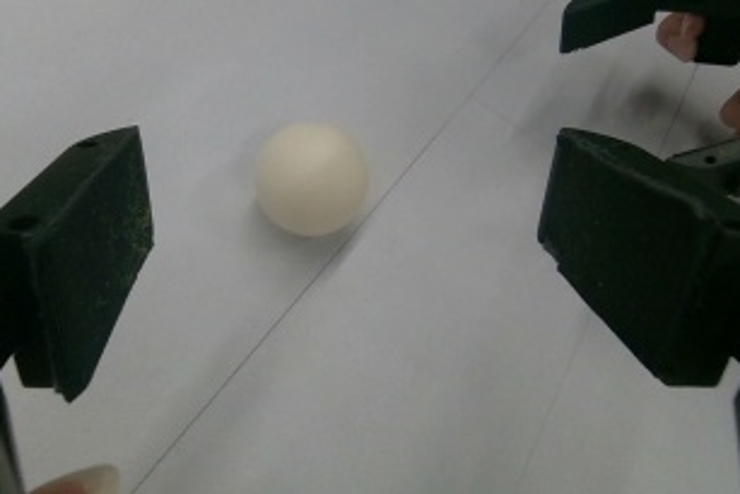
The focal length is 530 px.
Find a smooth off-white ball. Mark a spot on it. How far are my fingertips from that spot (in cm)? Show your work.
Where the fingertips would meet: at (336, 182), depth: about 10.8 cm
Smooth off-white ball: at (312, 167), depth: about 16.8 cm
Forward = object depth - fingertip depth = 16.8 - 10.8 = 6.0 cm
Right of the fingertips: about -0.5 cm
Down from the fingertips: about -0.7 cm
Straight-line distance = sqrt(forward^2 + right^2 + down^2) = sqrt(6.0^2 + (-0.5)^2 + (-0.7)^2) = 6.1 cm
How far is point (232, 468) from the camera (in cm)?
15.1
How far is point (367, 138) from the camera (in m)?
0.23
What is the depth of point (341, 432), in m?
0.16
